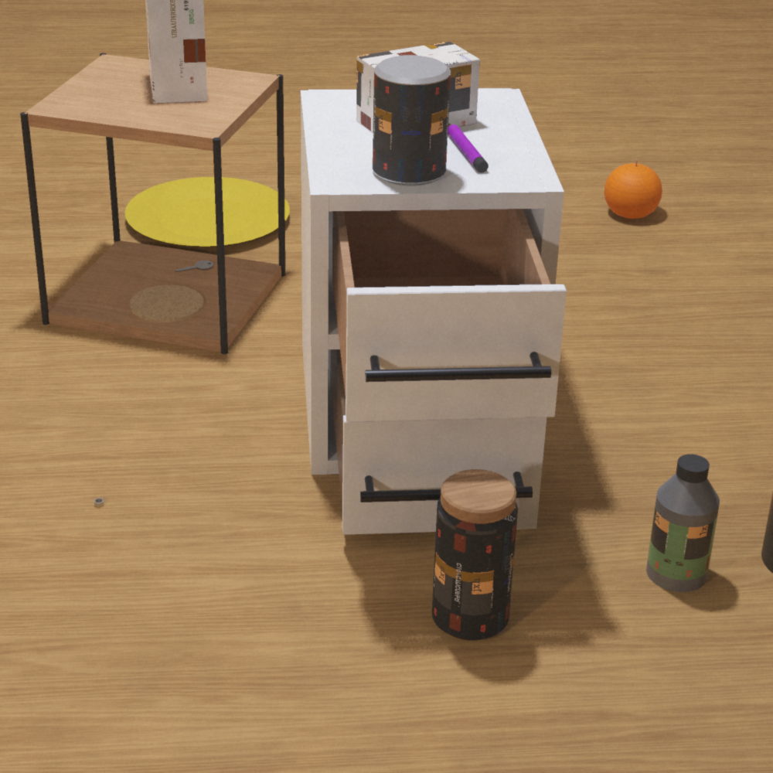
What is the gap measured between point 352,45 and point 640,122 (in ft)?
1.967

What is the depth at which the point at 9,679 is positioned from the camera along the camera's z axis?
1370 mm

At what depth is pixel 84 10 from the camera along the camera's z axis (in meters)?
2.992

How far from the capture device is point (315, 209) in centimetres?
149.3

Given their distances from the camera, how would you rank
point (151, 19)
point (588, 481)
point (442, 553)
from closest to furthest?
point (442, 553) → point (588, 481) → point (151, 19)

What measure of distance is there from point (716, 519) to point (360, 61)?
1.957 feet

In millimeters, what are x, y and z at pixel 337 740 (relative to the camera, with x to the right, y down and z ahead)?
(-42, 304, 1315)

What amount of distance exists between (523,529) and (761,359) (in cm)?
50.2

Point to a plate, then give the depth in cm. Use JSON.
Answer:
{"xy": [195, 211], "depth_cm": 220.9}

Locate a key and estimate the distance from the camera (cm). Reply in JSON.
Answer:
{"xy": [199, 266], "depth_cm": 203.0}

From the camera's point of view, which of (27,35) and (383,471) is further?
(27,35)

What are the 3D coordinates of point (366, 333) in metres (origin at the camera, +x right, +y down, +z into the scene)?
(-0.018, -0.047, 1.377)

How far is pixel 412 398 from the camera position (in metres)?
1.417

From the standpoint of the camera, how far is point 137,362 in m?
1.848

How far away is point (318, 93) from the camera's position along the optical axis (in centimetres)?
171.8

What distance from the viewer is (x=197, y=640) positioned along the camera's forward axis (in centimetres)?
142.2

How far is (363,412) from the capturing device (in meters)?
1.420

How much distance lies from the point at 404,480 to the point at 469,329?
196 millimetres

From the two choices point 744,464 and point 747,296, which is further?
point 747,296
